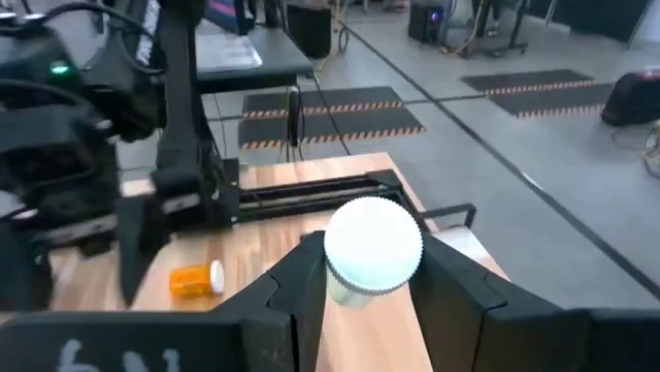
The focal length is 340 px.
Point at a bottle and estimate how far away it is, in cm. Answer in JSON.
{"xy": [196, 280], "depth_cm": 47.1}
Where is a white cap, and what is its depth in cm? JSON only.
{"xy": [372, 242], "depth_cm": 8.6}
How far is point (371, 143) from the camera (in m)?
2.445
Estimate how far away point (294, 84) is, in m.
0.919
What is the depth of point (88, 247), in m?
0.263
